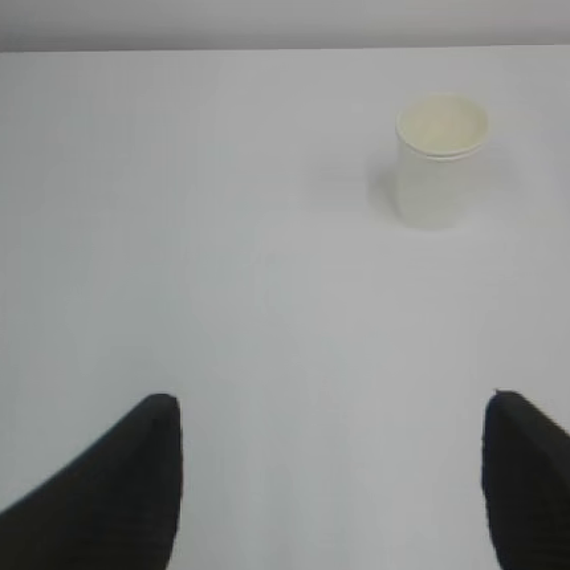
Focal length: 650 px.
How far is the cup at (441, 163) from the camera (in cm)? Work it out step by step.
Real size ~ 10.3 cm
Opposite edges: (440, 229), (443, 95)
Size in pixels = sqrt((443 - 440)**2 + (229 - 95)**2) = 134 px
Distance from the camera = focal length * real size / size in pixels = 650 * 10.3 / 134 = 50.0 cm
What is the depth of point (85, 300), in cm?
46.9
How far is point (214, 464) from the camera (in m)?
0.387
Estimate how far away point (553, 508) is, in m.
0.089
